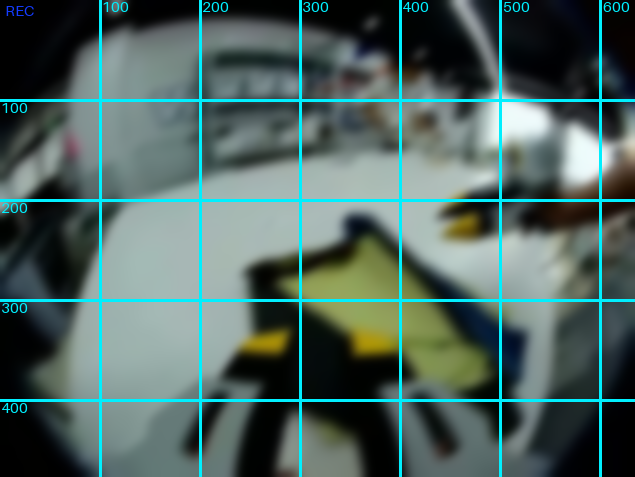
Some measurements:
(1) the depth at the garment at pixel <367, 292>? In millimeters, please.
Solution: 273mm
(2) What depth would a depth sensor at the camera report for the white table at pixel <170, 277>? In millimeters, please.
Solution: 283mm
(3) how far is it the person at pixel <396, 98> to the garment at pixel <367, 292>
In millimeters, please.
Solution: 1764mm
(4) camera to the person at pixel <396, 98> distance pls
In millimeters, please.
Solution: 1402mm
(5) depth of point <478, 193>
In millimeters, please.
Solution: 223mm
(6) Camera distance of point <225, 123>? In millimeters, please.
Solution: 2054mm
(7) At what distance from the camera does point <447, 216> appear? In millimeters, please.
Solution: 250mm
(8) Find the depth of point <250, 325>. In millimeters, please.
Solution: 226mm
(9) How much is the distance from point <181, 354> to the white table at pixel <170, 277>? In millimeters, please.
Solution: 156mm
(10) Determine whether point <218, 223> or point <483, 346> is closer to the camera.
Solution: point <483, 346>
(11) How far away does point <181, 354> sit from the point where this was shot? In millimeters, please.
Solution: 176mm
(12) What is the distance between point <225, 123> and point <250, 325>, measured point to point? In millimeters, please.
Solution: 2570mm
